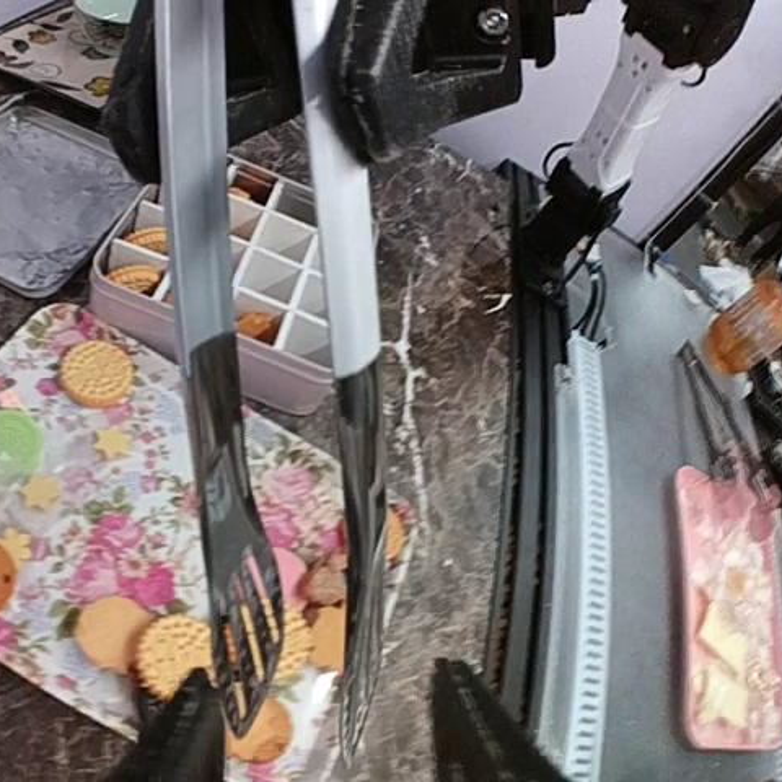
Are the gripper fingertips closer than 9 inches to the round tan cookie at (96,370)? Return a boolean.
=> false
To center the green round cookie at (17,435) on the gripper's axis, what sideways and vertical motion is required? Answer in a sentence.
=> The in-plane displacement from the gripper axis to the green round cookie at (17,435) amounts to 18.2 centimetres left and 5.8 centimetres down.
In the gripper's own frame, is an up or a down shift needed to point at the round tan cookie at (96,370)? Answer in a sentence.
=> In gripper coordinates, the vertical direction toward the round tan cookie at (96,370) is down.
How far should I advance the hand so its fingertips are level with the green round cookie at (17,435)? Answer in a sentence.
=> The forward offset of the green round cookie at (17,435) from the gripper's fingertips along the approach axis is 20.1 centimetres.
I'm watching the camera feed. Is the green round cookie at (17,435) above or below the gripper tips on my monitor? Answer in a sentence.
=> In the picture, the green round cookie at (17,435) is above the gripper tips.
